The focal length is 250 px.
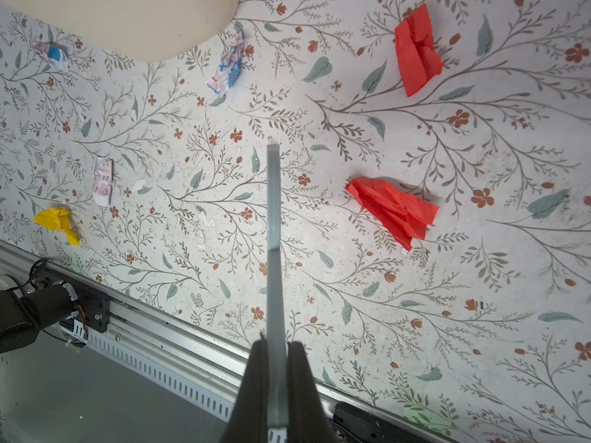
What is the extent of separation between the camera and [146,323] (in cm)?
41.3

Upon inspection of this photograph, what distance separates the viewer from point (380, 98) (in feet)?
0.871

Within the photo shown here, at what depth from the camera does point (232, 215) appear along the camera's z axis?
0.335 m

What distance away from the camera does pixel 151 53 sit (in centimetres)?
29.7

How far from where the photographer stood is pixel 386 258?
28.9 cm

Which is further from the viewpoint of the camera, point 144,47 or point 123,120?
point 123,120

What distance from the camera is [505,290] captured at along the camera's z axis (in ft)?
0.865

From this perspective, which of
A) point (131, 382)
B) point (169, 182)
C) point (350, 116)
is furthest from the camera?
point (131, 382)

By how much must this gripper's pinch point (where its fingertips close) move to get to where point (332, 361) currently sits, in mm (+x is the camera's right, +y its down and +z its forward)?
(54, 121, 233)

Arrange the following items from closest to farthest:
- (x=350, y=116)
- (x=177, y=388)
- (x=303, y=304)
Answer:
(x=350, y=116), (x=303, y=304), (x=177, y=388)

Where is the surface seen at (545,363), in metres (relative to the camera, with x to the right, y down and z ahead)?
(0.245, 0.131, 0.265)

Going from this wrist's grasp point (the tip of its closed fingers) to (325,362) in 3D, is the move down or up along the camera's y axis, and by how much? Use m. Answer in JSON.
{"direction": "down", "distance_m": 0.124}

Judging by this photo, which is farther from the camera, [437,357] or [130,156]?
[130,156]

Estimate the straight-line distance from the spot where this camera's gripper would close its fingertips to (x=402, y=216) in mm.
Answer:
220

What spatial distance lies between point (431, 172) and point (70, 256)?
60.5 cm

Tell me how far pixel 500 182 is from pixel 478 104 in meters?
0.073

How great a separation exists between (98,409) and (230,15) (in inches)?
27.92

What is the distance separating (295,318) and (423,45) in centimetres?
31.3

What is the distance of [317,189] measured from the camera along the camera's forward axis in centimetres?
29.8

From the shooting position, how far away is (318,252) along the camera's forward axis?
310 millimetres

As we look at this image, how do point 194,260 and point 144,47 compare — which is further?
point 194,260

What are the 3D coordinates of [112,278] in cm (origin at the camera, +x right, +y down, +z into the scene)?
(-32.5, 9.4, 42.0)

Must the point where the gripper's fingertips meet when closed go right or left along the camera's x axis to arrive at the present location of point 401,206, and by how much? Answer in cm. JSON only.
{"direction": "right", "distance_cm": 11.8}

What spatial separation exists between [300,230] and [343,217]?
55mm

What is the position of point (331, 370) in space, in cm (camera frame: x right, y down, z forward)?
(4.5, 18.1, 33.0)

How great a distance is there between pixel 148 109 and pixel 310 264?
1.025ft

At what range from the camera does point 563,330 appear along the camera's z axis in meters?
0.256
